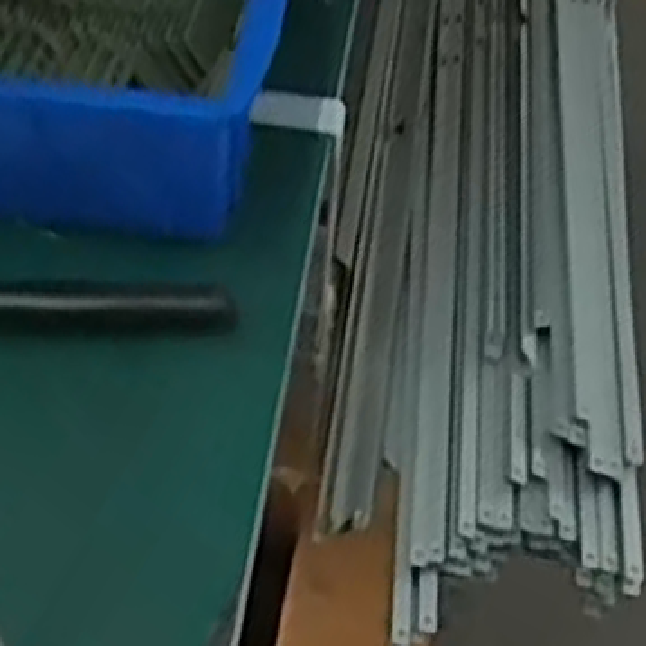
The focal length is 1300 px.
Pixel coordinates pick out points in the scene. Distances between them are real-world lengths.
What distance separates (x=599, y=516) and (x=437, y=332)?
0.15 m

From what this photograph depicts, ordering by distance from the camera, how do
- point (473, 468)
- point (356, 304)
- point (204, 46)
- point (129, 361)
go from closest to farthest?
point (129, 361) → point (204, 46) → point (473, 468) → point (356, 304)

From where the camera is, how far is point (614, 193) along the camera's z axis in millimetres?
832

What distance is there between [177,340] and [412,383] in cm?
22.7

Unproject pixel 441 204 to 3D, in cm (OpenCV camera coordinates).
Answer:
(7.8, -7.8, 86.4)

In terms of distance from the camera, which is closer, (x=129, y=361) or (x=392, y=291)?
(x=129, y=361)

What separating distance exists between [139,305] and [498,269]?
11.71 inches

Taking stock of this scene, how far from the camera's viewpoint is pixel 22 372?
555 mm

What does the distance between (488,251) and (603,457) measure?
0.17 meters

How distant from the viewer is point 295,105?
0.68 metres

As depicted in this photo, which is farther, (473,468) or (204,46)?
(473,468)

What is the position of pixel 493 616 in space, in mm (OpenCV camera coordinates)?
(143, 247, 1100)

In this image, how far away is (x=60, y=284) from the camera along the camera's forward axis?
0.58 m

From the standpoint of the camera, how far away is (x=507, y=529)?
69.5 cm

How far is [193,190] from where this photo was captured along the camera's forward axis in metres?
0.58

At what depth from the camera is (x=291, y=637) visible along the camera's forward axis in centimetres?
105.9

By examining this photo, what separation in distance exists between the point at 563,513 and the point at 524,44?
396 mm

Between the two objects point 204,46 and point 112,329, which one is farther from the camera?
point 204,46

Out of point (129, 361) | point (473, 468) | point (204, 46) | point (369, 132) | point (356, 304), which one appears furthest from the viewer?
point (369, 132)

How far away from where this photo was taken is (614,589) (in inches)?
26.76

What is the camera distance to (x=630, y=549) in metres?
0.68

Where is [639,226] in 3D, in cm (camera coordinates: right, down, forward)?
(20.4, -6.2, 84.7)

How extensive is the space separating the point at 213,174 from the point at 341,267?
258 mm
